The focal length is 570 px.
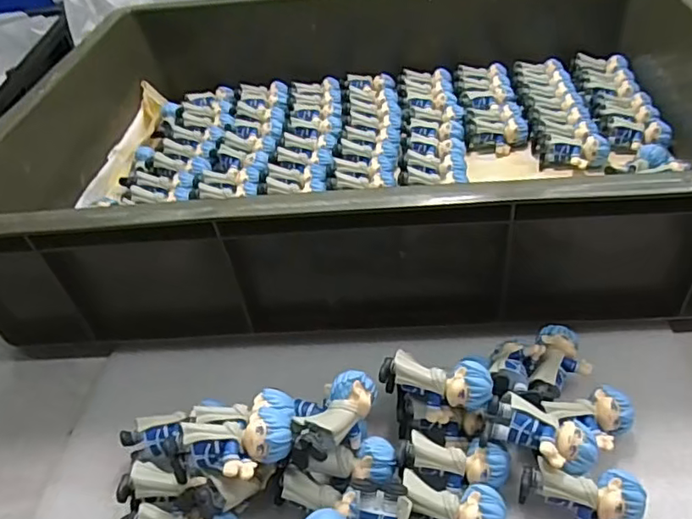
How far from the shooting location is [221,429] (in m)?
0.298

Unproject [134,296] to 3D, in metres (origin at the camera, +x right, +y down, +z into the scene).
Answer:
(-0.157, 0.028, 0.436)

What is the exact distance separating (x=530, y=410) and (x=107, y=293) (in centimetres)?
30.3

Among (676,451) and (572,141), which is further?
(572,141)

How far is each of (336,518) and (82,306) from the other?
0.245 metres

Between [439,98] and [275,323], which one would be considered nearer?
[275,323]

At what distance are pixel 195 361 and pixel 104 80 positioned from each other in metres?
0.348

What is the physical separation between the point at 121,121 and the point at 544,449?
1.819 ft

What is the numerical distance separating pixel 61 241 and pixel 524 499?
12.71 inches

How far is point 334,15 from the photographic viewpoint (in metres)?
0.648

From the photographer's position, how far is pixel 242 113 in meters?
0.644

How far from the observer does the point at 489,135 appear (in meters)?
0.563

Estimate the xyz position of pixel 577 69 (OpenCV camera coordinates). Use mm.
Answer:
(261, -213, 628)

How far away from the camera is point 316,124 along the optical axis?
0.610 m

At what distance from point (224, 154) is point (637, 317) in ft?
1.352

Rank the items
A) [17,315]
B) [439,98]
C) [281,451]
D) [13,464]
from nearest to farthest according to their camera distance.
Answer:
[281,451]
[13,464]
[17,315]
[439,98]

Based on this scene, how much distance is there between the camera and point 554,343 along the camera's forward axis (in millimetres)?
357

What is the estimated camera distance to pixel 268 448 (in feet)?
0.974

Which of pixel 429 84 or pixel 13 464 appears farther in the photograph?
pixel 429 84

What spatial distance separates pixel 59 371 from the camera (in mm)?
436

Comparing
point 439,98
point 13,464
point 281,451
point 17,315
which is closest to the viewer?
point 281,451

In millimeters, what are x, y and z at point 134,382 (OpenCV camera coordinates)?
(-150, 88, 412)

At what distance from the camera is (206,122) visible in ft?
2.096
